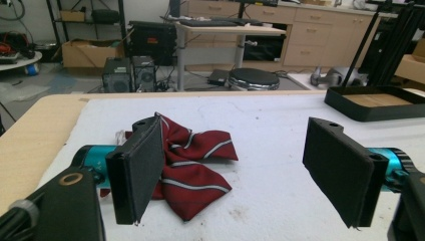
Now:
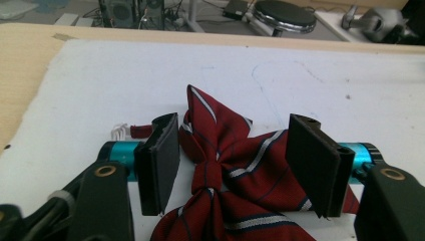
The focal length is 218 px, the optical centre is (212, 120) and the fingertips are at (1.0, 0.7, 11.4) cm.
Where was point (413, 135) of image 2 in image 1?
[290, 133]
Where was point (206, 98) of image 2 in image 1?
[165, 118]
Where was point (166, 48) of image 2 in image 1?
[148, 101]
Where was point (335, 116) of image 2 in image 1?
[244, 127]
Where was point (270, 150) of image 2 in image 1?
[195, 138]
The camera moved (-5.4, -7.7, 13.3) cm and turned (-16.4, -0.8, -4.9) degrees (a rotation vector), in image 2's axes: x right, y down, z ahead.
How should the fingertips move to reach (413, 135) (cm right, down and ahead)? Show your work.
Match in image 1: (290, 133)
Lens distortion: small
Without the rotation = (290, 133) rotated by (16.4, 0.8, 4.9) degrees = (296, 77)
Shift in x = 296 - 413 = -117 px
Pixels from centre = 296 - 212 = 84 px
Depth = (focal length * move right - pixels from centre * move ahead) / shift = (218 * (-5.4) - 84 * 13.3) / (-117) = (-1177.2 - 1117.2) / (-117) = -2294.4 / (-117) = 19.6 cm
Right of the camera = (x - centre x) * depth / focal length = (413 - 212) * 19.6 / 218 = 18.1 cm
Down from the camera = (y - centre y) * depth / focal length = (135 - 120) * 19.6 / 218 = 1.3 cm
Offset = (right, down, depth) - fingertips = (18.1, 1.3, 19.6) - (1.0, 0.7, 11.4) = (17.1, 0.6, 8.2) cm
Would closing now pinch that exact spot? no
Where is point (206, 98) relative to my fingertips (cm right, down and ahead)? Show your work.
Match in image 1: (165, 118)
Lens distortion: small
Without the rotation = (165, 118) rotated by (16.4, 0.8, 4.9) degrees = (169, 50)
Shift in y = 50 - 98 = -48 px
Pixels from centre = 50 - 120 = -70 px
Depth = (focal length * move down - pixels from centre * move ahead) / shift = (218 * (-7.7) - (-70) * 13.3) / (-48) = (-1678.6 - (-931)) / (-48) = -747.6 / (-48) = 15.6 cm
Right of the camera = (x - centre x) * depth / focal length = (206 - 212) * 15.6 / 218 = -0.4 cm
Down from the camera = (y - centre y) * depth / focal length = (98 - 120) * 15.6 / 218 = -1.6 cm
Offset = (right, down, depth) - fingertips = (-0.4, -1.6, 15.6) - (1.0, 0.7, 11.4) = (-1.4, -2.3, 4.2) cm
Would closing now pinch that exact spot? no
